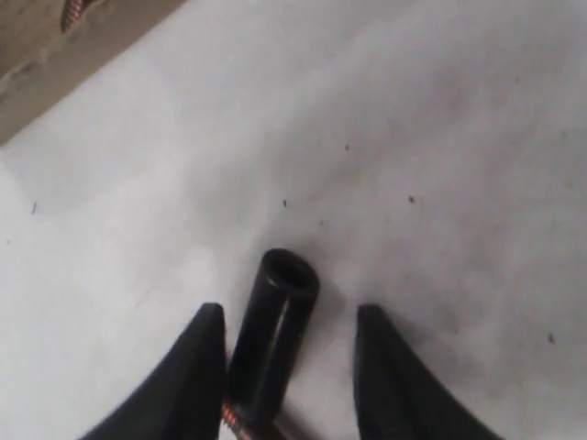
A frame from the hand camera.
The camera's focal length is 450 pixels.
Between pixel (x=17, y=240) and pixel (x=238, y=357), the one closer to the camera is pixel (x=238, y=357).
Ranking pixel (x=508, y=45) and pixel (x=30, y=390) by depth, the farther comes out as pixel (x=30, y=390).
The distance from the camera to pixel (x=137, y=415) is 7.7 centimeters.
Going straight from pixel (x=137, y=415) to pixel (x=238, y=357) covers 4.1 centimeters.
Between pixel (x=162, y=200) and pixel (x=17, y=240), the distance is 5.9 centimeters.
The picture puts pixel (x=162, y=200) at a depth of 13.0 centimeters.
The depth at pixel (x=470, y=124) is 10.2 centimeters.
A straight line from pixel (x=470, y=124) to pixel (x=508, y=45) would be 1.7 centimeters long.
